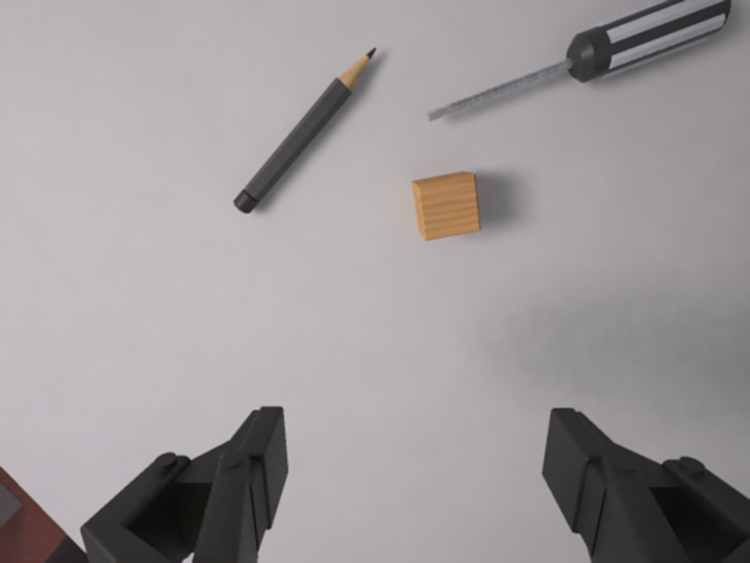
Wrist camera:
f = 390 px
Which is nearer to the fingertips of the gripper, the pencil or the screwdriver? the pencil
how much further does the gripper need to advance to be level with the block around 71 millimetres
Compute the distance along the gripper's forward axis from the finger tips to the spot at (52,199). around 91 millimetres
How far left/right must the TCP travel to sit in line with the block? right 18 millimetres
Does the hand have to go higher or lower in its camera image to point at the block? up
